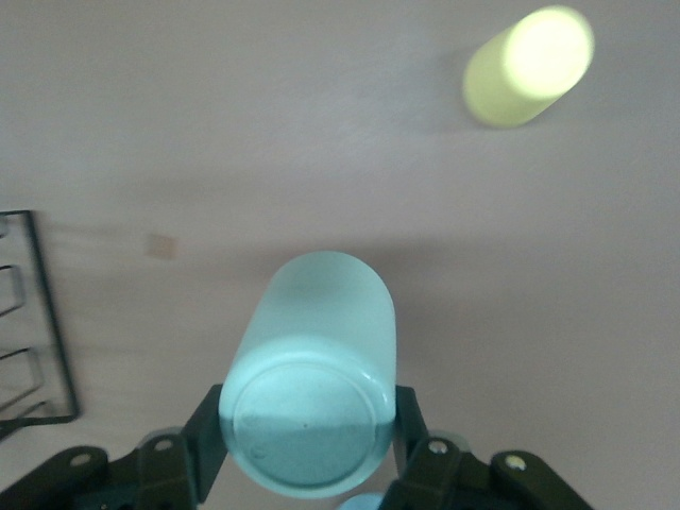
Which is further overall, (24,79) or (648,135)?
(24,79)

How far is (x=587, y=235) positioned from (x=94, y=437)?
545mm

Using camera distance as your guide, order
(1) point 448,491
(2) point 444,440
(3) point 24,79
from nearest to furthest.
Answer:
(1) point 448,491, (2) point 444,440, (3) point 24,79

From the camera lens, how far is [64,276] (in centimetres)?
41.4

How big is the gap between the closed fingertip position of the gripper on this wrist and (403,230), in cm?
24.3

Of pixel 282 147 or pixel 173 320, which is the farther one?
pixel 173 320

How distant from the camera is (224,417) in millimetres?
128

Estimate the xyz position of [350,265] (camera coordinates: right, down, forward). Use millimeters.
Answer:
(3, 4, 192)

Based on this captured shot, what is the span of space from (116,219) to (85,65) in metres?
0.14

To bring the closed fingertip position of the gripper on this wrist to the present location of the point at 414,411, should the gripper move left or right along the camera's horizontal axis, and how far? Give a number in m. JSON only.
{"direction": "right", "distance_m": 0.034}

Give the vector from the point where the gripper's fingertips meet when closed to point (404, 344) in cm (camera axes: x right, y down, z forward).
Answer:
(7.1, 2.7, 23.9)

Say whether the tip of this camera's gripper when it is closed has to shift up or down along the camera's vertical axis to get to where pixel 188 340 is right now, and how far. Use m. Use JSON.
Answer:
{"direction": "down", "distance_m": 0.026}

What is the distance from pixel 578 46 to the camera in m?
0.27

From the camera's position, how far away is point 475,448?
418 mm

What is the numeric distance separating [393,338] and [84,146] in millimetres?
376

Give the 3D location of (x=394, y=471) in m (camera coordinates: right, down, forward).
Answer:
(0.055, 0.228, 0.433)

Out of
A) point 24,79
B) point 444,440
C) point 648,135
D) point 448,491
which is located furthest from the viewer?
point 24,79

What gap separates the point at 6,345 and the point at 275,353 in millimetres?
461

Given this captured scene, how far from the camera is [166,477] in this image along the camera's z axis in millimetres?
100

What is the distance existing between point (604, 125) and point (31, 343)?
59.6 cm

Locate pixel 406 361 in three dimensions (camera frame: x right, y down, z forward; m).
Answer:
(0.063, 0.104, 0.406)

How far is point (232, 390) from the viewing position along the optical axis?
12.5cm

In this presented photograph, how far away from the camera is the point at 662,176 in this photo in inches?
14.02

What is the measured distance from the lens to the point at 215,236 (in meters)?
0.40

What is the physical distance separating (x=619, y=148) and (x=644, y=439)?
285mm

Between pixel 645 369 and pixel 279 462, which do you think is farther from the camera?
pixel 645 369

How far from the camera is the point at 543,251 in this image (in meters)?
0.38
